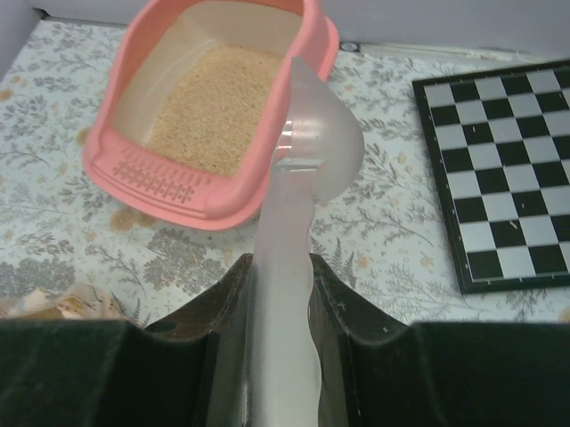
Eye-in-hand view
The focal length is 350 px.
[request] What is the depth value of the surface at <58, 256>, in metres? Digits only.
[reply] 0.523
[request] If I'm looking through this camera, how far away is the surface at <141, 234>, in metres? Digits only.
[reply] 0.516
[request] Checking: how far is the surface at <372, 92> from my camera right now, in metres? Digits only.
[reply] 0.546
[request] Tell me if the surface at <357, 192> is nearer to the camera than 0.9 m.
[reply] Yes.
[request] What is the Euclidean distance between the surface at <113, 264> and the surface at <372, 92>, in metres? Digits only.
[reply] 0.470
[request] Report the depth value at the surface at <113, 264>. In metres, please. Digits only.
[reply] 0.505
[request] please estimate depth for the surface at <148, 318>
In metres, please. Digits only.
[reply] 0.471
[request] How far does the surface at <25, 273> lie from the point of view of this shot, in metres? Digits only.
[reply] 0.520
